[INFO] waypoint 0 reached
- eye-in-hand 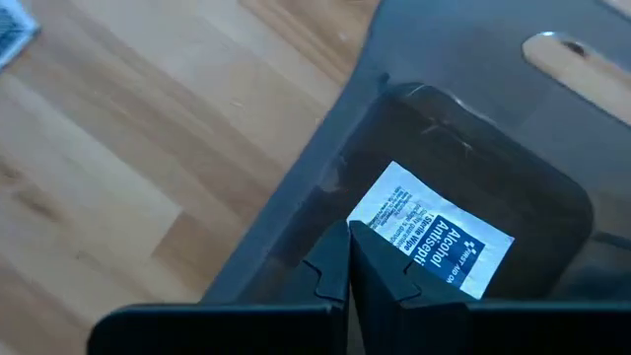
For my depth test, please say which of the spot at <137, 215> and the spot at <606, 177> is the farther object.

The spot at <137, 215>.

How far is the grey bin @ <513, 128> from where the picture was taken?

I'd estimate 154 mm.

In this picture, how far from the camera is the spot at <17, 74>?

Approximately 181 mm.

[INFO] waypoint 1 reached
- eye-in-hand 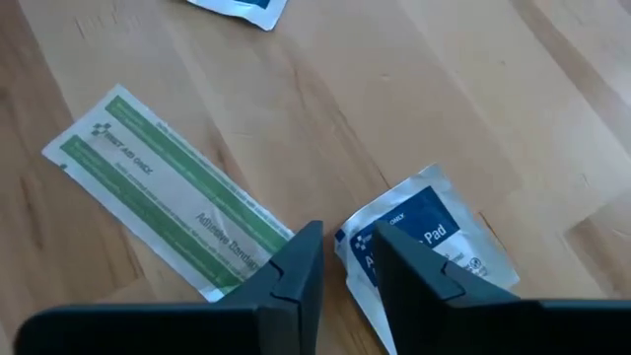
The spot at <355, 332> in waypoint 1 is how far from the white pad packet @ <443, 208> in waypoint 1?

approx 54 mm

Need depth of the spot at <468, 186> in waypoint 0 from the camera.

155 mm from the camera.

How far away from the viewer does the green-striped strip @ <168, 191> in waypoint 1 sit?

Looks like 112 mm.

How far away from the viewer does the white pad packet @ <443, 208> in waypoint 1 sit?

118 mm, roughly.

